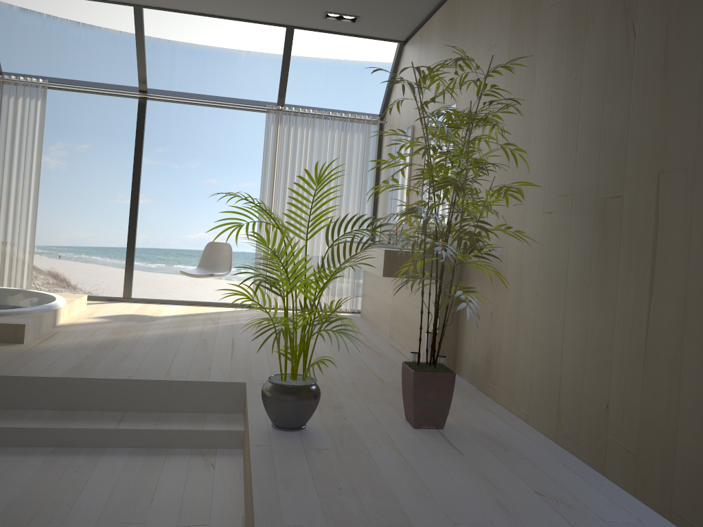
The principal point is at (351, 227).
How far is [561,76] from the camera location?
2.91 meters

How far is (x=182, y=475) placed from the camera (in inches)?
106

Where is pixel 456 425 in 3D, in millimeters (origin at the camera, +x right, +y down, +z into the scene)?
(491, 933, 2850)

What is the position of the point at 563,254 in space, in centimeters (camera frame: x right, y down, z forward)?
(97, 12, 277)

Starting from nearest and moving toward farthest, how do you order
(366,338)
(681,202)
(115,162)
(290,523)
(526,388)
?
(290,523), (681,202), (526,388), (366,338), (115,162)

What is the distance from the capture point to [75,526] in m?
2.19

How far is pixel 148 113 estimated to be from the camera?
51.8ft

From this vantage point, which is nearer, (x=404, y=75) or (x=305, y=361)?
(x=305, y=361)

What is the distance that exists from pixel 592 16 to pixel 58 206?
14722mm

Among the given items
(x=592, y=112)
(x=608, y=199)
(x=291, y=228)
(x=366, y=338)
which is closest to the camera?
(x=608, y=199)

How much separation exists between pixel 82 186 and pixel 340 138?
11014 mm

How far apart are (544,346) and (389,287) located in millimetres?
2435

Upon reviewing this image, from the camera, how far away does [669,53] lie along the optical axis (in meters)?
2.18

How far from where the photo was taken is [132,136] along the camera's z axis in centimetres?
1565

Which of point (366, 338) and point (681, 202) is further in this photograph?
point (366, 338)

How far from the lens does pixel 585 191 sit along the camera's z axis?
2.64 metres

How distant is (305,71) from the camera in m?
16.5

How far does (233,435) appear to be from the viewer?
306 centimetres

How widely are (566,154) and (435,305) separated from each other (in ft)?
3.04

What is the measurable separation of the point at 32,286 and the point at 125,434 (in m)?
13.4

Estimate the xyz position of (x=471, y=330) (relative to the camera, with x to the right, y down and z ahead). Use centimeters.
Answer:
(74, 64, 375)

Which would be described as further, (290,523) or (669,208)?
(669,208)

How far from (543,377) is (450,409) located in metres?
0.52
